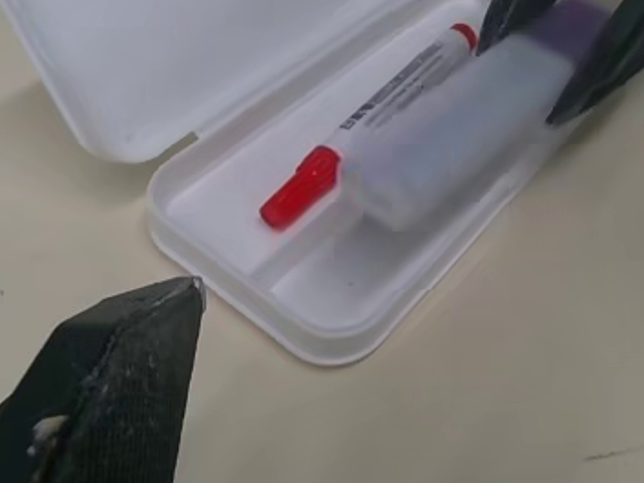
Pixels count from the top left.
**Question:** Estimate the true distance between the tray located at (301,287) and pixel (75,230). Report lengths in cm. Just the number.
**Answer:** 7.2

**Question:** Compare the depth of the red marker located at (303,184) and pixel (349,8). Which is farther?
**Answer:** pixel (349,8)

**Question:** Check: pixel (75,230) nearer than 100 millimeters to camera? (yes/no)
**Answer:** no

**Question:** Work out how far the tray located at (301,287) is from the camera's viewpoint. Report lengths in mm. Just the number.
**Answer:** 220

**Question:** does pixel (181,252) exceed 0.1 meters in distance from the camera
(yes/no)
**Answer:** yes

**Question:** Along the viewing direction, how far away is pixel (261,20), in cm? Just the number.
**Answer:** 25.3

